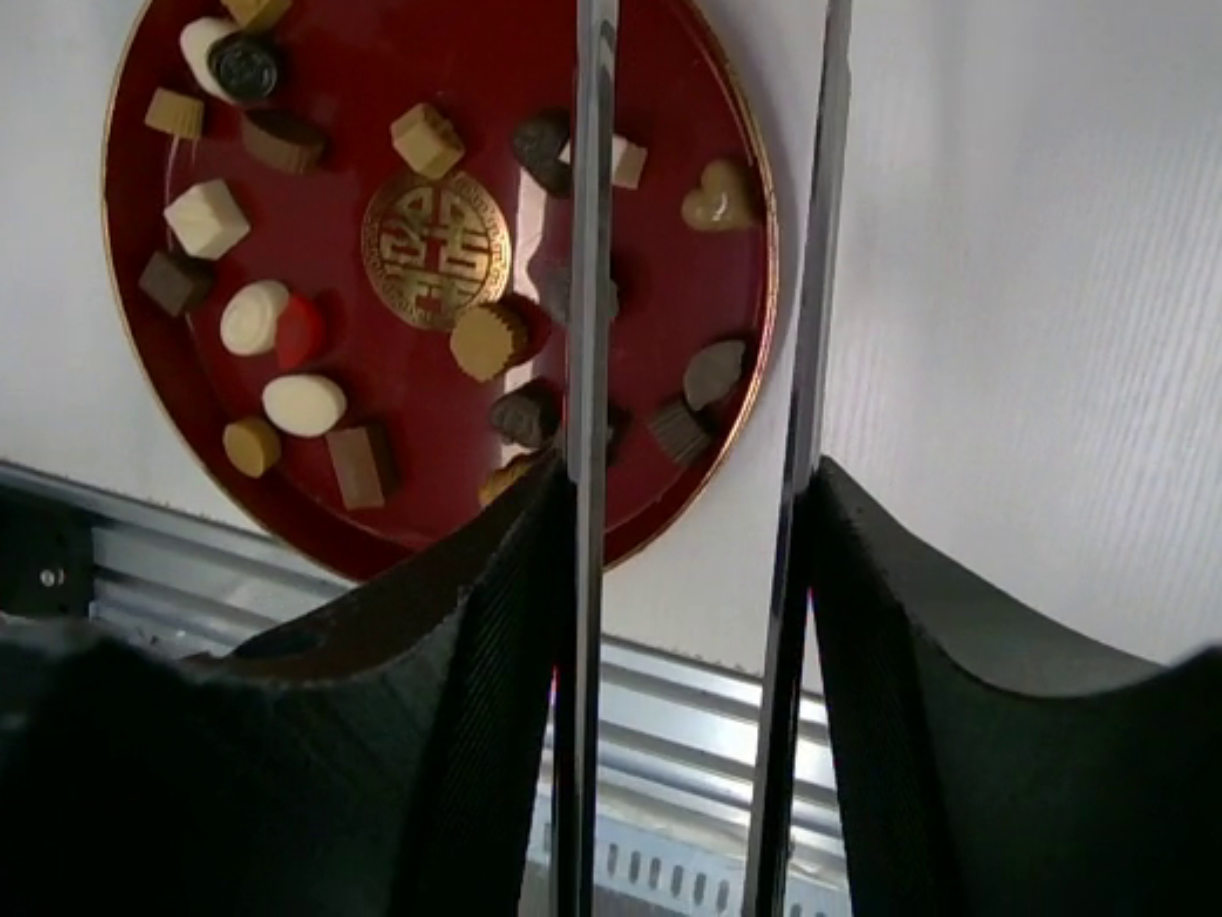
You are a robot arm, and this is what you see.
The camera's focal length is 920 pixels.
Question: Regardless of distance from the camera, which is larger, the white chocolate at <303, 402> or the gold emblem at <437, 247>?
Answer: The gold emblem.

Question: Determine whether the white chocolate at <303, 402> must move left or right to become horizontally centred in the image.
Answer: Right.

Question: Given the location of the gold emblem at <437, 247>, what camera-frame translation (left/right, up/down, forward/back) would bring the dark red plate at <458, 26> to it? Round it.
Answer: Left by 1 in, down by 3 in, forward by 1 in.

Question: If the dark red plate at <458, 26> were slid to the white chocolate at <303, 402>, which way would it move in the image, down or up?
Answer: Down.

